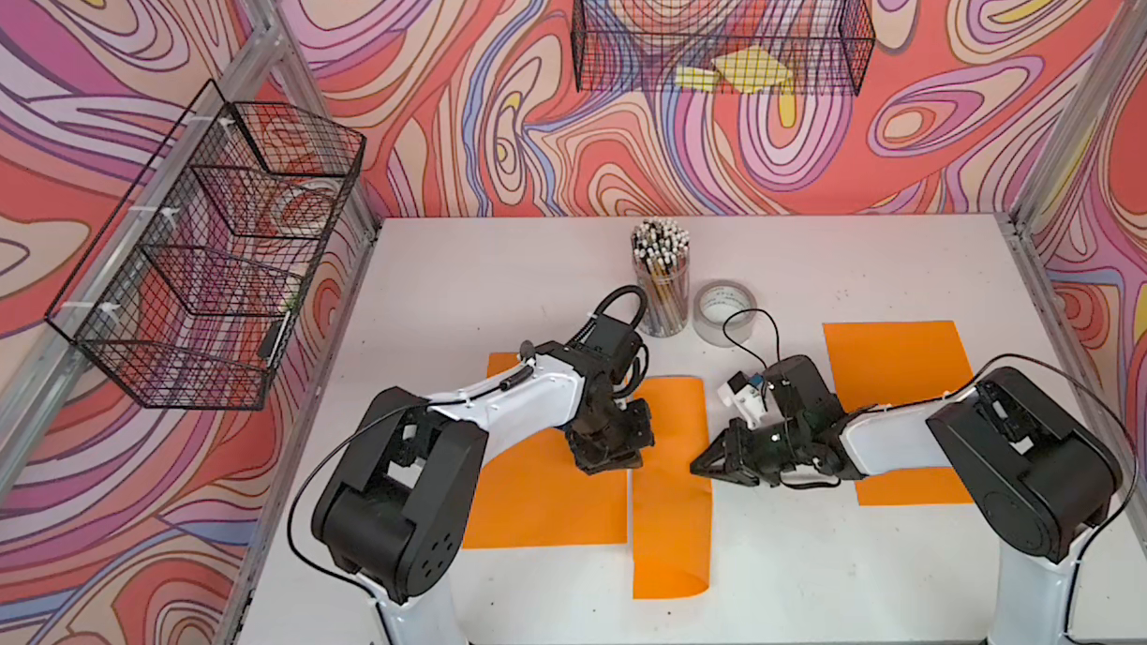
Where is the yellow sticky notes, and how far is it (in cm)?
(751, 67), 93.3 cm
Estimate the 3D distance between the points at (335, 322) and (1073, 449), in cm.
107.0
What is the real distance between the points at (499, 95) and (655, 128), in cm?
25.5
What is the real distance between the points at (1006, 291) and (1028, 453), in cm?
66.1
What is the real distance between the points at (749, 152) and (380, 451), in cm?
83.1
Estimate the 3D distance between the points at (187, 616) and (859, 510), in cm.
82.8
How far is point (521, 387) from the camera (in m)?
0.607
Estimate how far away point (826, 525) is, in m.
0.886
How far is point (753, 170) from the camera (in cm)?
119.9
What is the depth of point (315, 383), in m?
1.076
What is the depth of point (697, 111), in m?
1.113
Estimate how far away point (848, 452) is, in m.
0.727
